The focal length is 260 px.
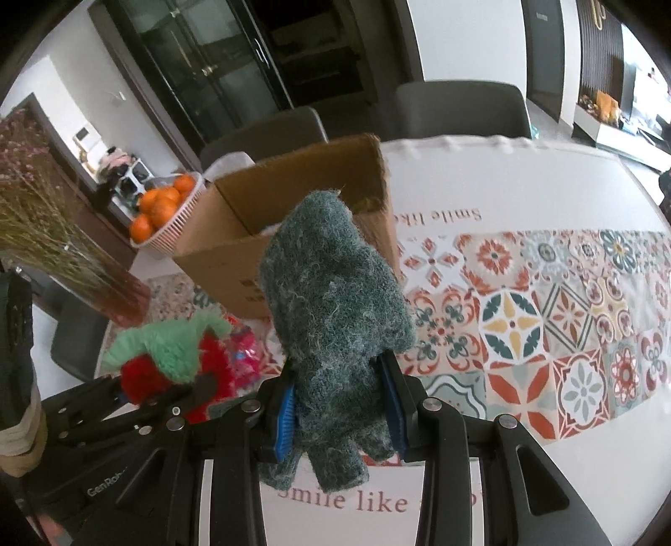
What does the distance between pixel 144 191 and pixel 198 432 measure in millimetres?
2035

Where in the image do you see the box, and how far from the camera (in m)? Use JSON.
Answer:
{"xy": [235, 252], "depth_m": 0.225}

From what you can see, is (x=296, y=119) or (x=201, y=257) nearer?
(x=201, y=257)

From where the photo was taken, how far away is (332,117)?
2.232 m

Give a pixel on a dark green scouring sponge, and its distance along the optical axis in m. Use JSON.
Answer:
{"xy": [336, 319], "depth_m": 0.091}

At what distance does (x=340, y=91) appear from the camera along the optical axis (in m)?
2.445

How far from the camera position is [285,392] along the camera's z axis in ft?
0.280

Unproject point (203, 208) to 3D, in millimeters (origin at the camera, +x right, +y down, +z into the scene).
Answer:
(-181, -107, 298)

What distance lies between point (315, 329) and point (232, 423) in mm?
44

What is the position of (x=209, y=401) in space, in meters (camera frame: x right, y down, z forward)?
(-0.075, 0.064, 0.125)

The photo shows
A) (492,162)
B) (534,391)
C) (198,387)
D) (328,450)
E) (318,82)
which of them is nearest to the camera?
(328,450)

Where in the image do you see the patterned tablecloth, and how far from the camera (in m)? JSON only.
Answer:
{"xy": [545, 315], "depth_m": 0.246}

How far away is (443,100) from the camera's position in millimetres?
461

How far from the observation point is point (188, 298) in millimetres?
433

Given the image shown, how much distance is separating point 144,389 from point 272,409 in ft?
0.323

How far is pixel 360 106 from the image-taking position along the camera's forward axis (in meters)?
2.251

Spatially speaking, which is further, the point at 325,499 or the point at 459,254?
the point at 459,254

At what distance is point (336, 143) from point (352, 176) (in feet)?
0.166

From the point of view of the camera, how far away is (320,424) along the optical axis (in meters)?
0.086

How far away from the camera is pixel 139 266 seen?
22.52 inches
